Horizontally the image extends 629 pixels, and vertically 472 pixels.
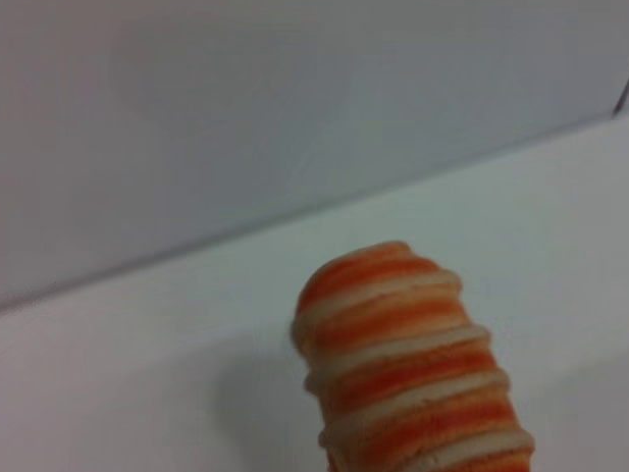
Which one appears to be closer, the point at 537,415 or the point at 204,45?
the point at 204,45

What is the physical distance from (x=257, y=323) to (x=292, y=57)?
14.2 cm

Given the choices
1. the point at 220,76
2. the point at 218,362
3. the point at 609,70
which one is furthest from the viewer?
the point at 609,70

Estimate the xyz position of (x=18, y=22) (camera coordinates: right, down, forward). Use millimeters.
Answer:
(-104, -75, 220)

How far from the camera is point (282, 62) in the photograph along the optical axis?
0.906 feet

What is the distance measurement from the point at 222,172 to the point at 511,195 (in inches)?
6.84

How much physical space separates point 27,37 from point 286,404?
0.199 meters

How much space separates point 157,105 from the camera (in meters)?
0.270

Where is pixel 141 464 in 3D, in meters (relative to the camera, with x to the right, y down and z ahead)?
(-0.083, 0.110, 0.300)

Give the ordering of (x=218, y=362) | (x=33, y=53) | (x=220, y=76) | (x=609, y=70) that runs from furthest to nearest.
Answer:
1. (x=609, y=70)
2. (x=218, y=362)
3. (x=220, y=76)
4. (x=33, y=53)

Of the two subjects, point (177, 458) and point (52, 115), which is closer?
point (52, 115)

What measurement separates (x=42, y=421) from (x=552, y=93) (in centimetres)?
33.5

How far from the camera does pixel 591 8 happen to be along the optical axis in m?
0.326

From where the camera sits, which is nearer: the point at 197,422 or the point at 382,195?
the point at 197,422

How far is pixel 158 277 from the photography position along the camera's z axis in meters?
0.357

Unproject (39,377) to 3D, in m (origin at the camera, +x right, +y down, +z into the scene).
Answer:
(-0.145, 0.075, 0.330)

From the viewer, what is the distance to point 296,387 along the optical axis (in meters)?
0.315

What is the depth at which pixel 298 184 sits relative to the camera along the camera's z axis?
35.2cm

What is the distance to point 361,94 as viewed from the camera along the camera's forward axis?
1.020 feet

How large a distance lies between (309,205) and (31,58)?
17.9 cm

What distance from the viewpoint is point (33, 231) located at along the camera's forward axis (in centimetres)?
30.8

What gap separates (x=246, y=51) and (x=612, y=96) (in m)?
0.262

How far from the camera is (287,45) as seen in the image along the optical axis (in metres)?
0.270
